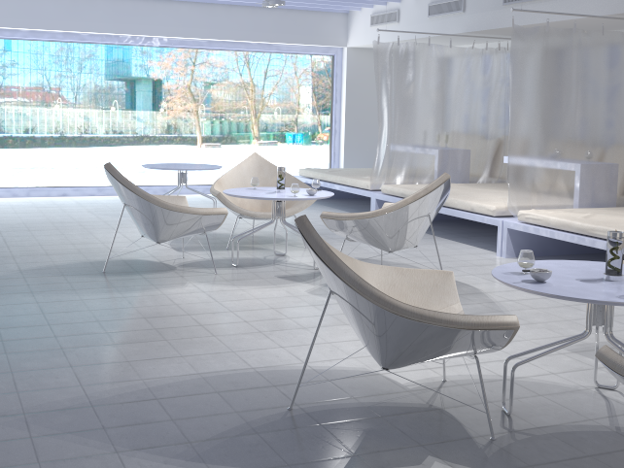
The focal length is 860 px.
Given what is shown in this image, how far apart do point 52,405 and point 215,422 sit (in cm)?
66

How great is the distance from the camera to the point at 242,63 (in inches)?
509

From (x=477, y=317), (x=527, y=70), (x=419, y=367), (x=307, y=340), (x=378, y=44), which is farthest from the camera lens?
(x=378, y=44)

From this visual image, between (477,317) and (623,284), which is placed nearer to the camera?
(477,317)

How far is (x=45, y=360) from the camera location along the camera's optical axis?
3889 millimetres

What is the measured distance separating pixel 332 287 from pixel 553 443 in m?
0.95

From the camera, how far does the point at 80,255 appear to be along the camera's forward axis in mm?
6531

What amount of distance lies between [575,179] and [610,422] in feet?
13.8

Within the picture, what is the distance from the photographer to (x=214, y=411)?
3.32m

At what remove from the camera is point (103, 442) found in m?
2.99

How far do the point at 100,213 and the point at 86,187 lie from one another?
1726mm

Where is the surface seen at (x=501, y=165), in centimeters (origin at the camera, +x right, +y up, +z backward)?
(208, 76, -951)

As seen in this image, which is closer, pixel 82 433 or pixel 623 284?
pixel 82 433

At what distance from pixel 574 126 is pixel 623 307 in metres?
2.30

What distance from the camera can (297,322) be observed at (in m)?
4.70

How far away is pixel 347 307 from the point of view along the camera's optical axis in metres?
3.17

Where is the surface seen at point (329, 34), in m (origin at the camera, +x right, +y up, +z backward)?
(0.24, 2.69, -11.51)

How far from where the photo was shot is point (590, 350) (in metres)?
4.33

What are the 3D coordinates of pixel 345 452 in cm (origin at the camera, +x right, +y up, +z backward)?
(11, -74, -296)

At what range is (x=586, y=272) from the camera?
347 centimetres

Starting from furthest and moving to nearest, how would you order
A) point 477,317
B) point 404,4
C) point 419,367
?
point 404,4 → point 419,367 → point 477,317

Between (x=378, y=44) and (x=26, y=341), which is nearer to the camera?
(x=26, y=341)

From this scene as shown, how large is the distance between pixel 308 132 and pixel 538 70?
6.89 metres
